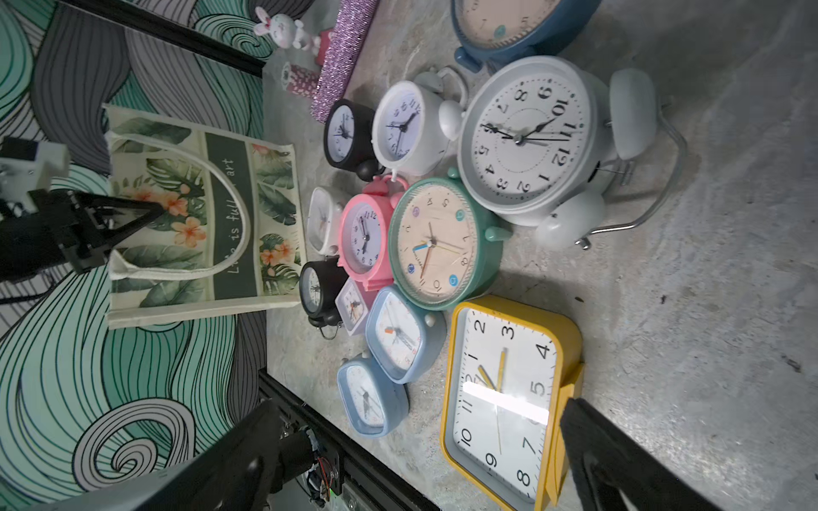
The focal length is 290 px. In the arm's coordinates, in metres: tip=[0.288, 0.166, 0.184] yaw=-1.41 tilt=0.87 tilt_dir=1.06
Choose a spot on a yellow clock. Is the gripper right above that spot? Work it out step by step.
Yellow clock: at (515, 345)
Where the gripper would land: (563, 335)
Error right in the picture ≈ -0.038 m
Error up in the picture ≈ -0.015 m
Picture right, in the arm's axes = (cos(yaw), sin(yaw)) = (cos(-1.41), sin(-1.41)) = (0.160, -0.987)
Picture up, in the arm's axes = (-sin(yaw), cos(yaw)) = (0.987, 0.160)
Move = error right × picture right + error up × picture up = -0.038 × (0.160, -0.987) + (-0.015) × (0.987, 0.160) = (-0.021, 0.035) m
Target = tip + move = (0.288, 0.166) + (-0.021, 0.035) = (0.267, 0.201) m
Distance to move = √((-0.021)² + 0.035²) = 0.041 m
Lined up (within 0.02 m)? 0.041 ≥ 0.02, so no
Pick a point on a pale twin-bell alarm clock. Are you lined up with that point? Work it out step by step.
Pale twin-bell alarm clock: at (416, 123)
Where the gripper would land: (563, 335)
Error right in the picture ≈ -0.141 m
Error up in the picture ≈ 0.185 m
Picture right, in the arm's axes = (cos(yaw), sin(yaw)) = (cos(-1.41), sin(-1.41)) = (0.160, -0.987)
Picture up, in the arm's axes = (-sin(yaw), cos(yaw)) = (0.987, 0.160)
Move = error right × picture right + error up × picture up = -0.141 × (0.160, -0.987) + 0.185 × (0.987, 0.160) = (0.160, 0.169) m
Target = tip + move = (0.288, 0.166) + (0.160, 0.169) = (0.448, 0.335) m
Distance to move = √(0.160² + 0.169²) = 0.233 m
Lined up (within 0.02 m)? 0.233 ≥ 0.02, so no
